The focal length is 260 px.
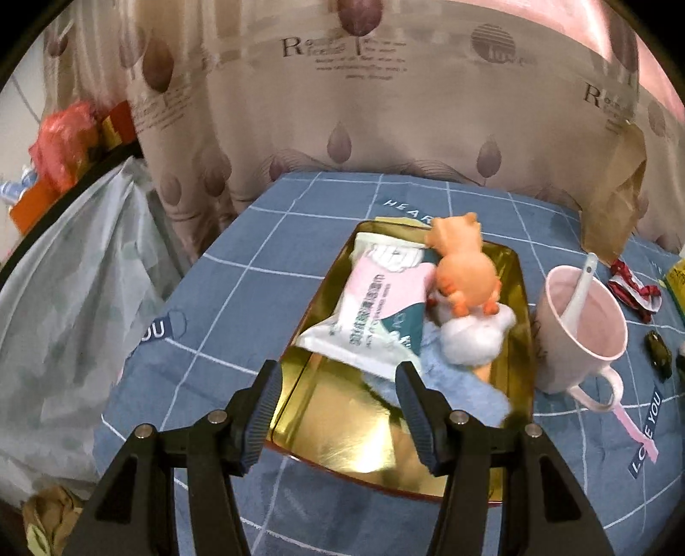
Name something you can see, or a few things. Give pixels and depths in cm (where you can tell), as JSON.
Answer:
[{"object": "pink mug", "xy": [583, 329]}, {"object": "pale plastic bag", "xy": [64, 299]}, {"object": "gold tin tray", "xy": [343, 432], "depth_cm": 18.0}, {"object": "light blue cloth", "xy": [454, 381], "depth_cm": 16.3}, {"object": "orange soft toy", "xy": [465, 260], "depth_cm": 17.8}]

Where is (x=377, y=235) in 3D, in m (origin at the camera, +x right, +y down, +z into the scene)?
(0.038, -0.057, 0.246)

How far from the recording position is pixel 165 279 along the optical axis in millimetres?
626

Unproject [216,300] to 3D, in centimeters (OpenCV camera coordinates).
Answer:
(-14.2, 0.6, 28.5)

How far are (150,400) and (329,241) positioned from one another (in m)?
0.290

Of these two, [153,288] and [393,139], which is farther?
[153,288]

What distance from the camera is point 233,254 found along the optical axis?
0.333m

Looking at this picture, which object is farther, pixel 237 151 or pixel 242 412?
pixel 237 151

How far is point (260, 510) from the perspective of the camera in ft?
0.454

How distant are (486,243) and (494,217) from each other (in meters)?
0.161

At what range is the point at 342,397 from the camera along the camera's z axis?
200mm

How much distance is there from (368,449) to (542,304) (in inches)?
6.81

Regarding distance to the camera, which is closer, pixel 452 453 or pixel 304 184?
pixel 452 453

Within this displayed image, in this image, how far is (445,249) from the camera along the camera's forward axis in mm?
191

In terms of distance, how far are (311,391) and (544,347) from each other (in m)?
0.191

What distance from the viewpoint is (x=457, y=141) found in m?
0.377

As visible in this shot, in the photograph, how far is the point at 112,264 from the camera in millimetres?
466

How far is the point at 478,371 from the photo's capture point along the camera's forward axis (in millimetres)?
168
